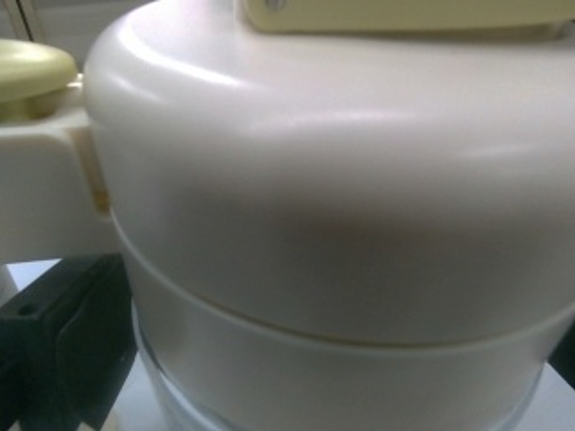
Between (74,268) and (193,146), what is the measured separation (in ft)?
0.139

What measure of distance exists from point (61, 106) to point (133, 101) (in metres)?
0.025

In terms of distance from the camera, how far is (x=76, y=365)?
65 mm

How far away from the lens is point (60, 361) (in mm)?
61

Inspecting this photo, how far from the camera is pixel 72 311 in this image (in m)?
0.065

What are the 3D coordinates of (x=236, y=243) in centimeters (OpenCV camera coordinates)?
(-0.6, 0.3, 4.5)

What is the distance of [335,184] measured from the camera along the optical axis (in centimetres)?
4.0

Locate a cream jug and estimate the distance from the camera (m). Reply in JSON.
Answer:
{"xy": [376, 223], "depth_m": 0.041}

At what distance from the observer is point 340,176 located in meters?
0.040

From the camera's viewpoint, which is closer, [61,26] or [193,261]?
[193,261]

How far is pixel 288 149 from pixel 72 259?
0.170 feet

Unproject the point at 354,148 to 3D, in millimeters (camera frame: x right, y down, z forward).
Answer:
(7, -7, 40)

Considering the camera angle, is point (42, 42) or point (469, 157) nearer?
point (469, 157)

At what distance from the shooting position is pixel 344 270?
0.044 m

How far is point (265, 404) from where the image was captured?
6.2cm

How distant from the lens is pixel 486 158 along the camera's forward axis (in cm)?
4.0
